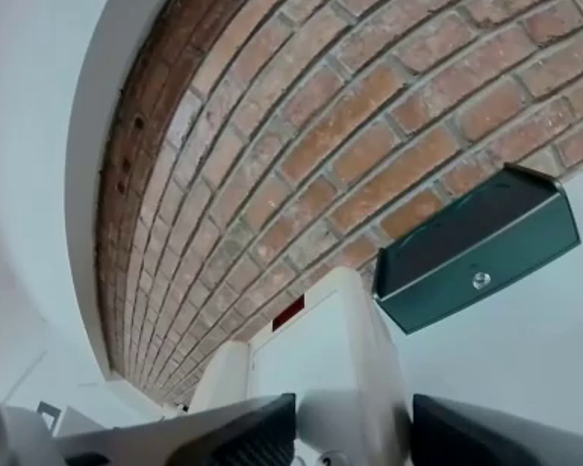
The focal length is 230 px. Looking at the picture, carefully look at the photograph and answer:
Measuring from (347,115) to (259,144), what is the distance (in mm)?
153

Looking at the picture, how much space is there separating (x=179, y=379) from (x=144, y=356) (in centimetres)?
26.1

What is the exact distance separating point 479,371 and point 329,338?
0.176 metres

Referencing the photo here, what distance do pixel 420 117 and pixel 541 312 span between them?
0.291 m

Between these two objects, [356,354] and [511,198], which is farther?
[511,198]

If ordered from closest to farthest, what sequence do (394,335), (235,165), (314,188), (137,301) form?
(394,335)
(314,188)
(235,165)
(137,301)

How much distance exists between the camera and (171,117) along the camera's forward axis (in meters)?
0.454

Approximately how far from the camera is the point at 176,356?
36.97 inches

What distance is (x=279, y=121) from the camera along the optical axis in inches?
14.74

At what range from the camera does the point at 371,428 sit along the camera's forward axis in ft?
0.201

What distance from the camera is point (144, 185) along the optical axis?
22.02 inches

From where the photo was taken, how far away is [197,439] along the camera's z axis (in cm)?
4.8

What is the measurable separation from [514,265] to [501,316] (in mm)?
59

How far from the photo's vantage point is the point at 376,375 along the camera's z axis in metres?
0.077

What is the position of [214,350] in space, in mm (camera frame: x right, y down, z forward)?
(-295, 404, 761)

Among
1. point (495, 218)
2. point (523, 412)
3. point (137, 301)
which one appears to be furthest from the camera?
point (137, 301)

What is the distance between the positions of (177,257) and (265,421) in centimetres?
62.1

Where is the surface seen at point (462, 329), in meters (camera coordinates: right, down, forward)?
(0.189, 0.102, 0.192)

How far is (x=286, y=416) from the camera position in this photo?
0.262 feet

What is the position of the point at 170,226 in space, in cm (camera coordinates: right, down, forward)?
(-30.2, -2.5, 57.5)

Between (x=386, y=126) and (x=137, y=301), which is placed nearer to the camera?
(x=386, y=126)

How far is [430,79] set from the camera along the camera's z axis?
0.262 meters

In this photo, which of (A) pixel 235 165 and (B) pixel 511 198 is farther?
(A) pixel 235 165
